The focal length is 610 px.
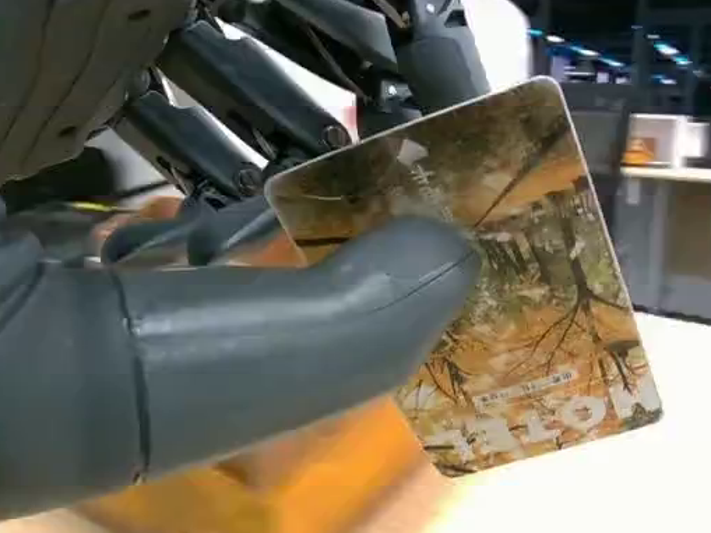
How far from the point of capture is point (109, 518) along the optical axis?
26.8 centimetres

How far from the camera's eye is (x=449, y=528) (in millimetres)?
267

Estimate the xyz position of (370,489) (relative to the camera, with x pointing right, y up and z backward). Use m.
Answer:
(0.008, -0.098, -0.270)

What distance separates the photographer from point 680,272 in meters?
2.543

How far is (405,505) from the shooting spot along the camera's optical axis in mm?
282

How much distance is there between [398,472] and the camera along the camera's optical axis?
0.289 meters

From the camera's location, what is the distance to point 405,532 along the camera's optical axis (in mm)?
265

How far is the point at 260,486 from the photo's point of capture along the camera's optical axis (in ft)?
0.702

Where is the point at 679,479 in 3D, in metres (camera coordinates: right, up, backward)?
(0.168, -0.111, -0.302)

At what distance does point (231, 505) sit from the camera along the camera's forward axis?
0.218m

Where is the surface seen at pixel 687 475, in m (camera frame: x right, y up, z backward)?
(0.175, -0.110, -0.305)

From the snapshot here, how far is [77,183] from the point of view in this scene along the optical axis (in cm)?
90.5
